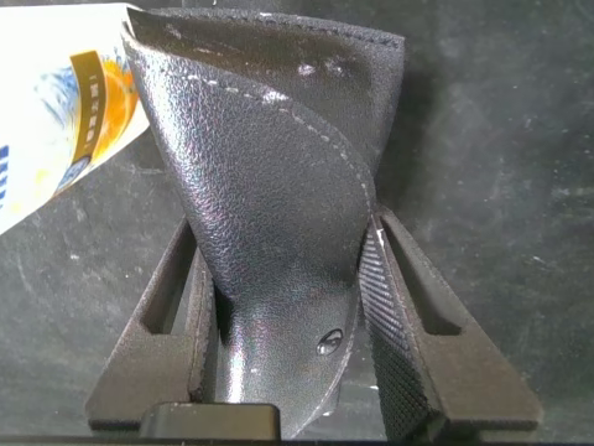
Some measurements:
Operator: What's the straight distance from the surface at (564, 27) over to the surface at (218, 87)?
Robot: ~11.8 cm.
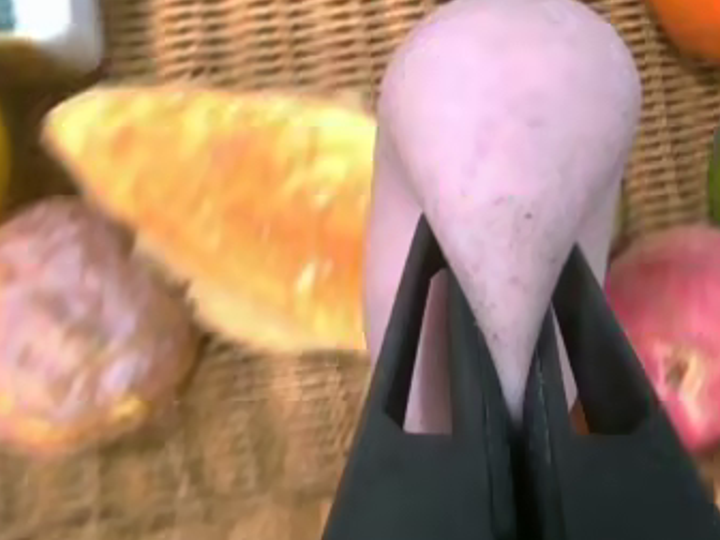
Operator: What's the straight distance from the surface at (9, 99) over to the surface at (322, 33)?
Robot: ~10.9 cm.
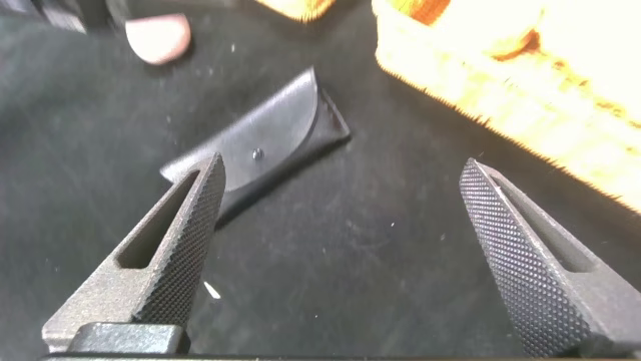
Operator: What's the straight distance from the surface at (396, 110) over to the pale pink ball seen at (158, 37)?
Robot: ~27.2 cm.
